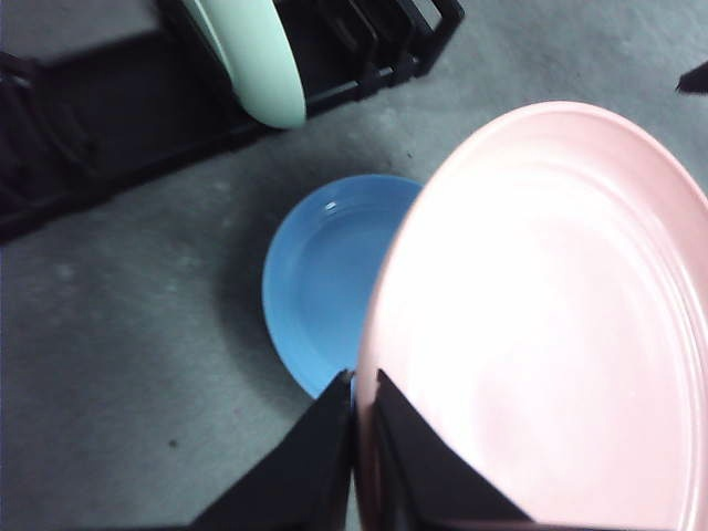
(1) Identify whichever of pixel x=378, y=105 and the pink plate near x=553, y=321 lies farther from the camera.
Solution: It would be pixel x=378, y=105.
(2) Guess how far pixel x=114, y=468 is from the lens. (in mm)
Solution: Approximately 314mm.
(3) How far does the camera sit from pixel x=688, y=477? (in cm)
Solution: Its depth is about 20.5cm.
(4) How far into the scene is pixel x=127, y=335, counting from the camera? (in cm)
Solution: It's about 34.2cm away.
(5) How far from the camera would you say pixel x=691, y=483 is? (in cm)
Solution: 20.6cm.
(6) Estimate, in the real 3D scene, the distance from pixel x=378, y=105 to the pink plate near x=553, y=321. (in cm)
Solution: Looks like 32.6cm.
